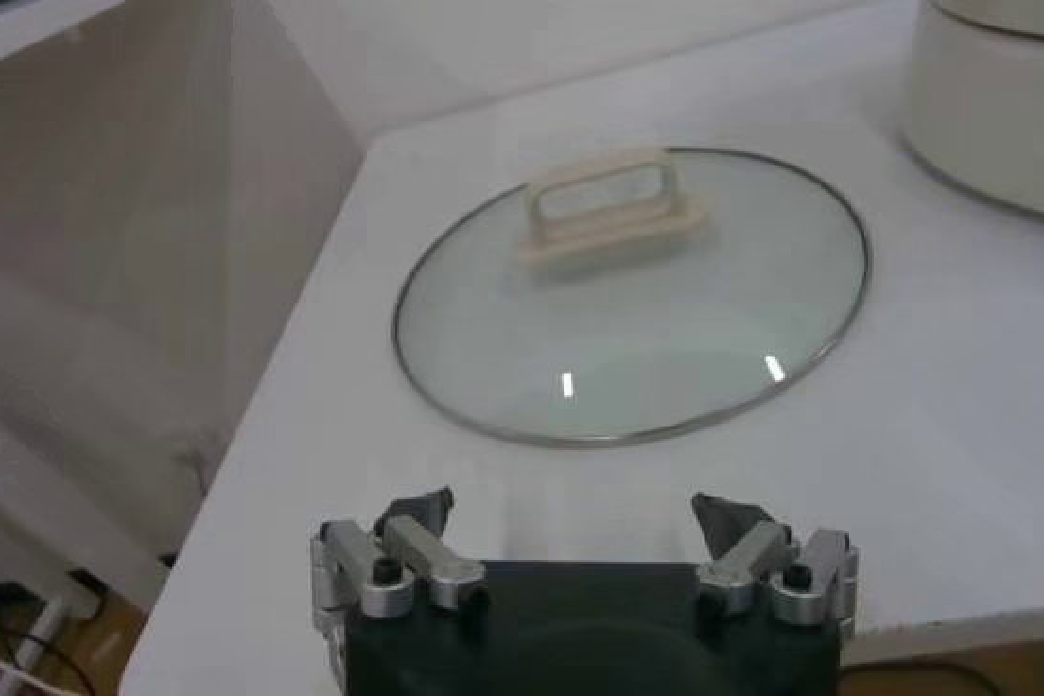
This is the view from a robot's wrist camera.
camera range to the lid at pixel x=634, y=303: 0.35 metres
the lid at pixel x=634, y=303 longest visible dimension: 0.27 metres
